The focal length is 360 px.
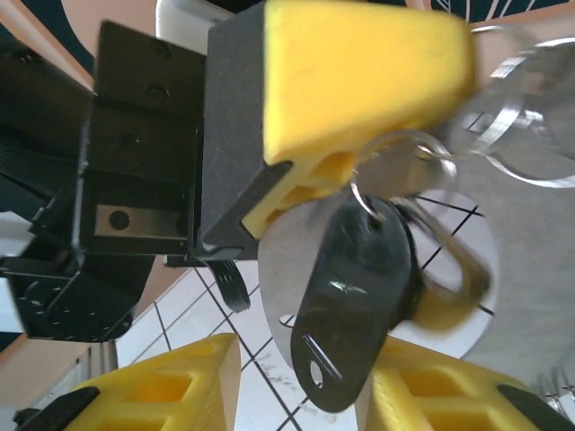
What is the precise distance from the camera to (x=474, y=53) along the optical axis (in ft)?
0.200

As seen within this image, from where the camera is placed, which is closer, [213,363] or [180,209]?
[213,363]

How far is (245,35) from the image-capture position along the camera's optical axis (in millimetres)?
77

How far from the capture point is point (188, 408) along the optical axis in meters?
0.058

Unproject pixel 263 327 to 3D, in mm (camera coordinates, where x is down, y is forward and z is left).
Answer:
(143, 471, 31)

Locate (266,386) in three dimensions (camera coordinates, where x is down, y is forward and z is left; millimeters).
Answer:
(190, 400, 24)

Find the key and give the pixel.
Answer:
(355, 305)

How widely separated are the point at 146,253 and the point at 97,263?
0.095 metres

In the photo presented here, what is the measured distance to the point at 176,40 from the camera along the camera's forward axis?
127 millimetres

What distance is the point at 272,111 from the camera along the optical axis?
6.7 cm

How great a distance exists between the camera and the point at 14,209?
18.0cm

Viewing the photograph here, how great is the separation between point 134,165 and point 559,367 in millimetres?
320

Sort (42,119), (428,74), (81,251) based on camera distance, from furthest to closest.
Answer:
(42,119), (81,251), (428,74)

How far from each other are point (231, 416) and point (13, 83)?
169mm

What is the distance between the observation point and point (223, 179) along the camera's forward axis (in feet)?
0.267

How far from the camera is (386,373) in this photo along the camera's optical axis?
6.7 cm

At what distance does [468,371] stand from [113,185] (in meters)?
0.103

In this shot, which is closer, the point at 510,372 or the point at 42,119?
the point at 42,119
